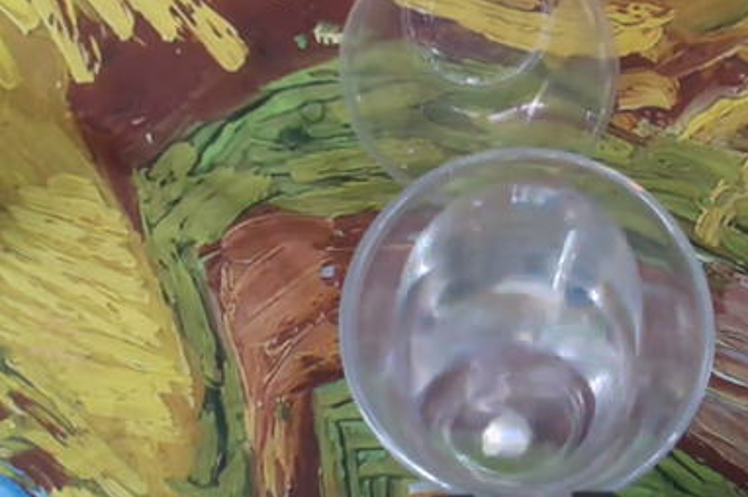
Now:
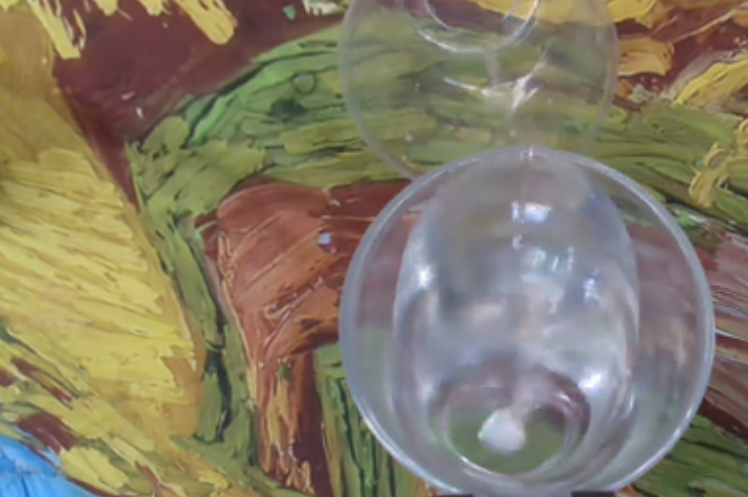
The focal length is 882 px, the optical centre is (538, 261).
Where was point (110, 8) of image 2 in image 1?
[126, 34]
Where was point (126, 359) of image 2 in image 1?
[123, 394]
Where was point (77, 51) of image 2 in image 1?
[91, 76]
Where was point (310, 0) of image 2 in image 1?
[321, 30]
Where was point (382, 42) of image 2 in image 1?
[391, 72]
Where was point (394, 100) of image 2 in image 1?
[401, 131]
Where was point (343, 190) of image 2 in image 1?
[347, 220]
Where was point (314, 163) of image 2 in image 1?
[319, 192]
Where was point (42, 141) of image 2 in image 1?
[51, 166]
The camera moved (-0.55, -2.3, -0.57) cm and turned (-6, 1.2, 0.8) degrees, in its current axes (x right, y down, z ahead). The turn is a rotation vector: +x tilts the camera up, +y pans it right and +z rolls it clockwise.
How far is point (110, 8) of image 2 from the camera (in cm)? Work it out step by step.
Match in image 1: (126, 34)
Lens distortion: small
Corrected for the turn = (126, 34) rotated by (6, -1.2, -0.8) degrees = (85, -64)
Disparity in y = -64 - 8 = -72 px
Pixels from centre = -64 - 261 = -325 px
Depth = (focal length × move down - pixels from centre × move ahead) / disparity = (882 × (-2.3) - (-325) × (-0.57)) / (-72) = (-2028.6 - 185.25) / (-72) = -2213.85 / (-72) = 30.7 cm
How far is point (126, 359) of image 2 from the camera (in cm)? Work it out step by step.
Match in image 1: (123, 394)
Lens distortion: small
Corrected for the turn = (123, 394) rotated by (6, -1.2, -0.8) degrees = (106, 307)
Disparity in y = 307 - 359 = -52 px
Pixels from centre = 307 - 261 = 46 px
Depth = (focal length × move down - pixels from centre × move ahead) / disparity = (882 × (-2.3) - 46 × (-0.57)) / (-52) = (-2028.6 - (-26.22)) / (-52) = -2002.38 / (-52) = 38.5 cm
